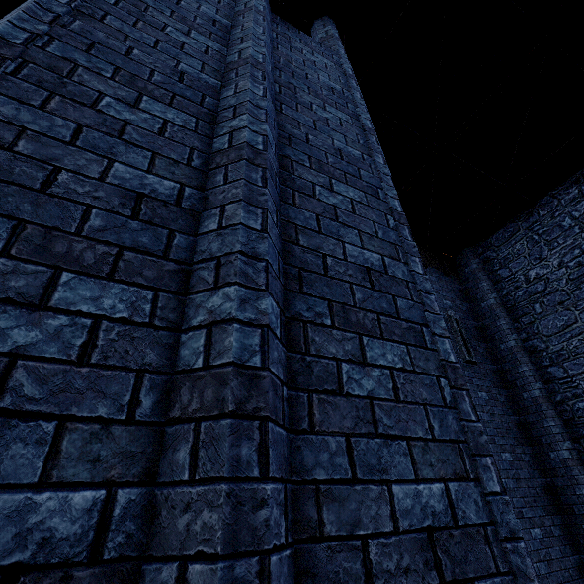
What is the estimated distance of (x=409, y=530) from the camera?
1.37 meters

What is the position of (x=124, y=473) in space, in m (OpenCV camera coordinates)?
(-0.54, 0.59, 1.01)

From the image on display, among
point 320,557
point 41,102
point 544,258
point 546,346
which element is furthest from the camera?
point 544,258

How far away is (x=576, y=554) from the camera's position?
7.18 meters

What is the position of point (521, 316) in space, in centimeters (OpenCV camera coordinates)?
(707, 76, 981)

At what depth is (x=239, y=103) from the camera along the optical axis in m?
2.37

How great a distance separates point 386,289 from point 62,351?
187 cm

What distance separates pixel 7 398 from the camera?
977mm

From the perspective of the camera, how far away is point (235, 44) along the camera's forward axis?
316 cm

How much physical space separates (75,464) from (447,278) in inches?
475

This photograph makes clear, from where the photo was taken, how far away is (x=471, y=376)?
8881 millimetres

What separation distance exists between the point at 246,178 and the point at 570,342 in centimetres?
1045

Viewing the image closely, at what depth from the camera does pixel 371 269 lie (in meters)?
2.28

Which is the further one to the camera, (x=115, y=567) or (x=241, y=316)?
(x=241, y=316)

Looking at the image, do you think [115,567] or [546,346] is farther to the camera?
[546,346]

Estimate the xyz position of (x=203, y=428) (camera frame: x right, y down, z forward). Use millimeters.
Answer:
(-305, 468, 1080)

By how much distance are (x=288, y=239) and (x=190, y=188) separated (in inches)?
25.8

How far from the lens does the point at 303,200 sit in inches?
92.3

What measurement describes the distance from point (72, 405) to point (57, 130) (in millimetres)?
1419

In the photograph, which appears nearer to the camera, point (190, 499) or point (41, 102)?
point (190, 499)

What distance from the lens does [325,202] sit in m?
2.47

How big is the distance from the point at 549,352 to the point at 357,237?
378 inches

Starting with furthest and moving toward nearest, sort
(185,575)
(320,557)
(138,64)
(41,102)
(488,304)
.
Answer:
(488,304)
(138,64)
(41,102)
(320,557)
(185,575)
